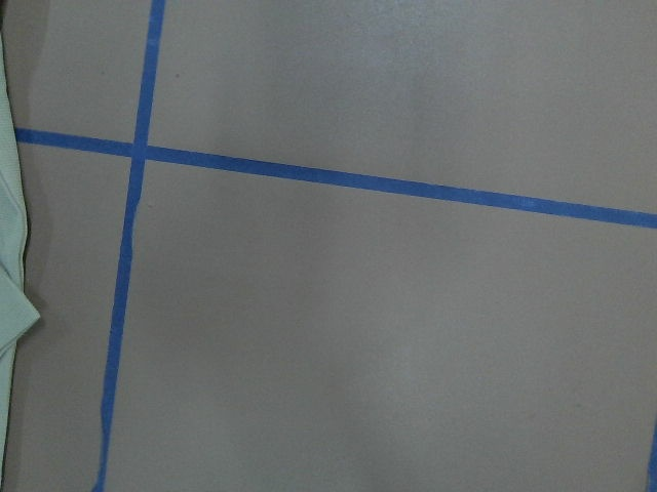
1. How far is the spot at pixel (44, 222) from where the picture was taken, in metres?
0.349 m
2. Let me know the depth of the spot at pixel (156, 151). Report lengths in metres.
0.345 m
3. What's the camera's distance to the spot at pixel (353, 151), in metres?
0.342 m
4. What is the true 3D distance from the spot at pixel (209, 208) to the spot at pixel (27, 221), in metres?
0.136 m
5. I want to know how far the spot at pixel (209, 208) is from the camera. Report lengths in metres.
0.346 m
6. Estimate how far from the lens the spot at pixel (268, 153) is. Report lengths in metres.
0.344 m
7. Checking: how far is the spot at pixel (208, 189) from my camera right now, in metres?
0.346 m
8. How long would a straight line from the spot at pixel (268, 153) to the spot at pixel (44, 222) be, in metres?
0.173 m
